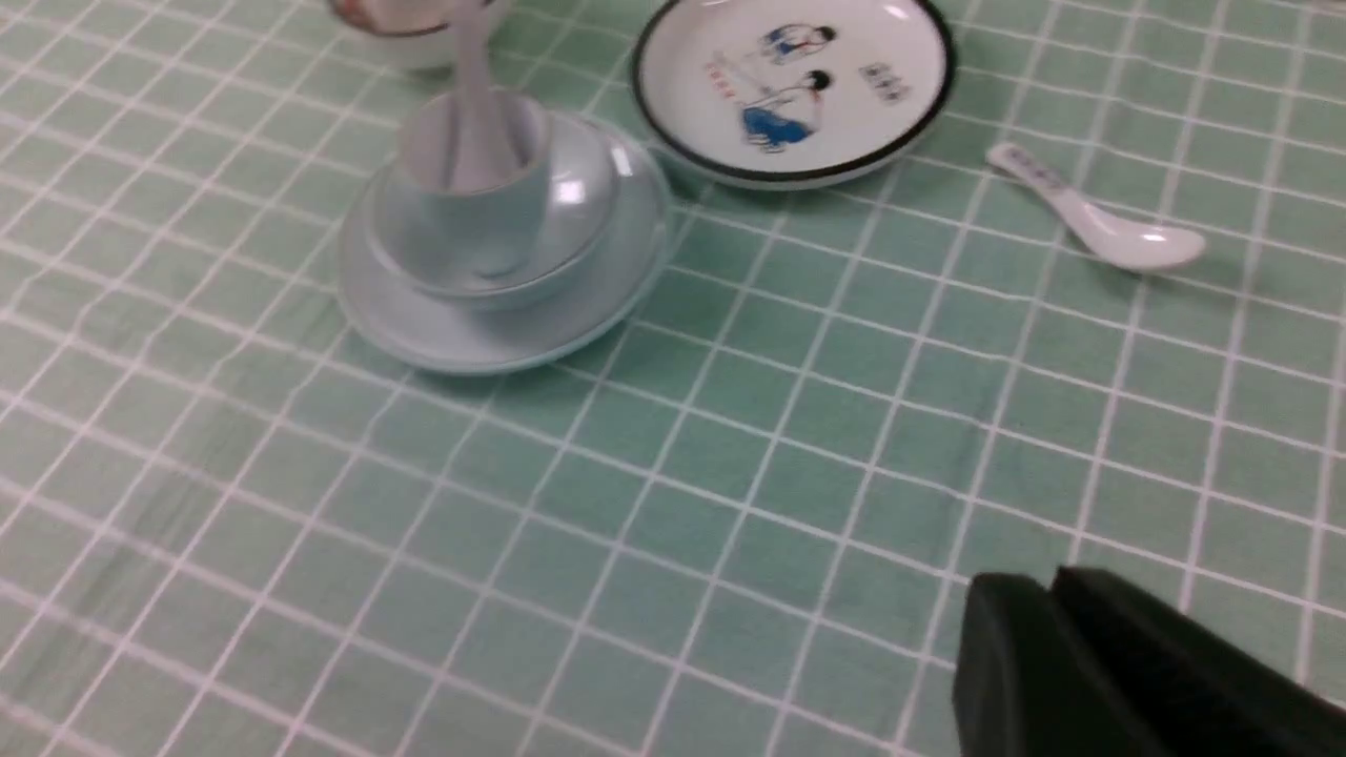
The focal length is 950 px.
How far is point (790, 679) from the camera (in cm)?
40.9
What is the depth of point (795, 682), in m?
0.408
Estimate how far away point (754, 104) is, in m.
0.575
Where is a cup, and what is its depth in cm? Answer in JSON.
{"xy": [455, 227], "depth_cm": 45.6}
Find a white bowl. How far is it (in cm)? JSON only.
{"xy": [413, 50], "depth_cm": 56.2}
